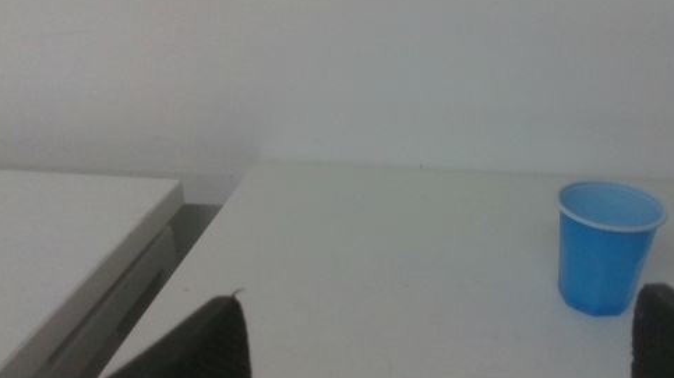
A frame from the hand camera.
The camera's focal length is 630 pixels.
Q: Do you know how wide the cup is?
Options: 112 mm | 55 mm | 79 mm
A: 55 mm
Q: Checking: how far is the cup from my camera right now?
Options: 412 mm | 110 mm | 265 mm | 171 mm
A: 412 mm
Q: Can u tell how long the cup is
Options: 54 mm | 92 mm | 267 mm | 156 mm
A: 92 mm
